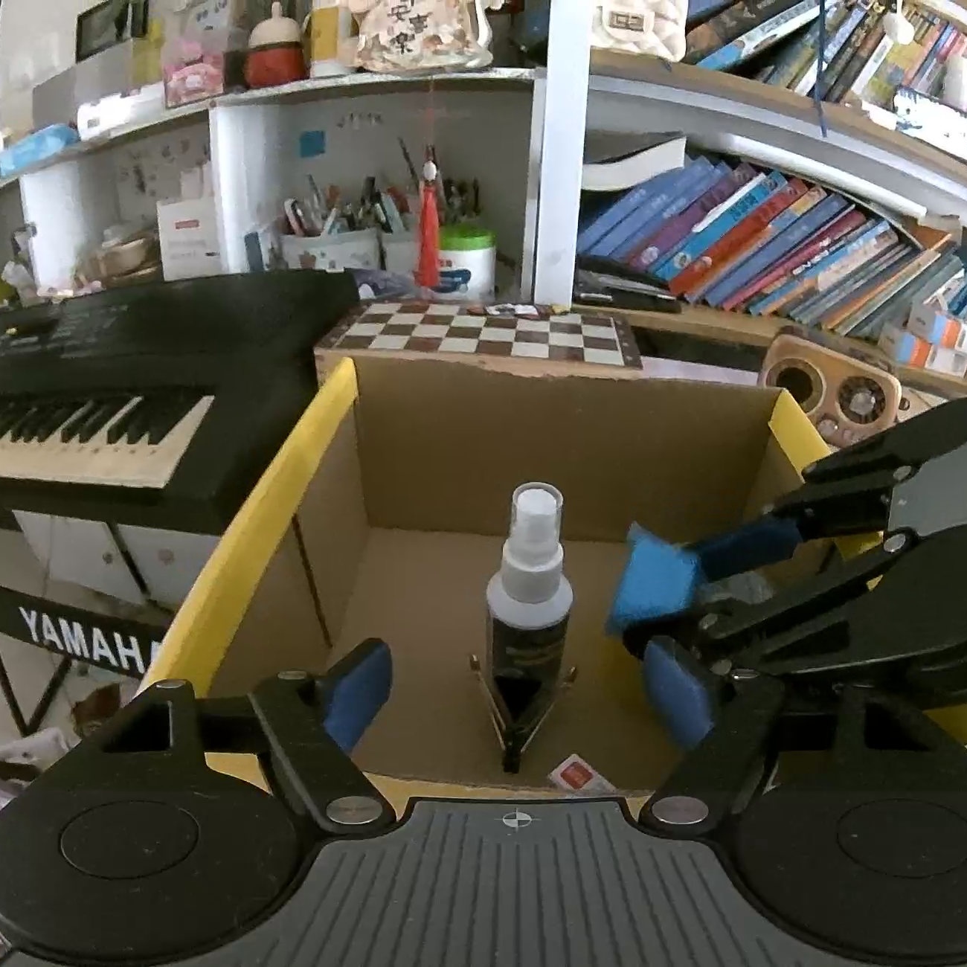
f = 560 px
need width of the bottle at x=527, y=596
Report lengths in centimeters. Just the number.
3.2

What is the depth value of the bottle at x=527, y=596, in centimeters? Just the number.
19.8

